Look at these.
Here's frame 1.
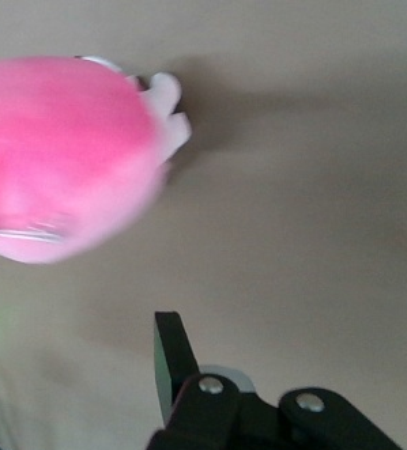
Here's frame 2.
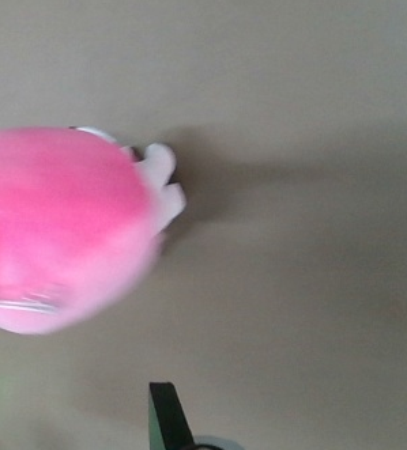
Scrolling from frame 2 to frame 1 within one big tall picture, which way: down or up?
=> down
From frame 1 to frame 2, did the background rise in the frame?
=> no
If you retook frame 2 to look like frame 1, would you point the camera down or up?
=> down
